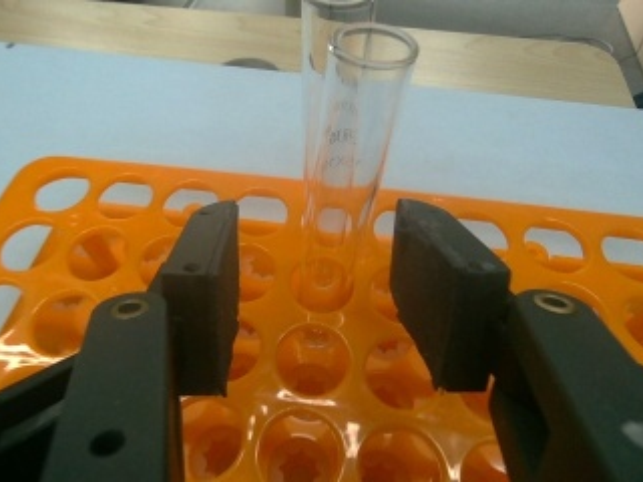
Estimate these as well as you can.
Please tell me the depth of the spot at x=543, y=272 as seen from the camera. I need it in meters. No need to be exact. Around 0.13 meters
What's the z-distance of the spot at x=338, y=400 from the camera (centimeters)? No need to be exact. Around 11 centimeters
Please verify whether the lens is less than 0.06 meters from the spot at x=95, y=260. No
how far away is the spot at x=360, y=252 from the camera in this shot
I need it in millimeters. Around 130 millimeters
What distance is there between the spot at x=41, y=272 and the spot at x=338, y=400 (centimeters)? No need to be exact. Around 9 centimeters
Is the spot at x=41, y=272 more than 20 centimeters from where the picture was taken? No
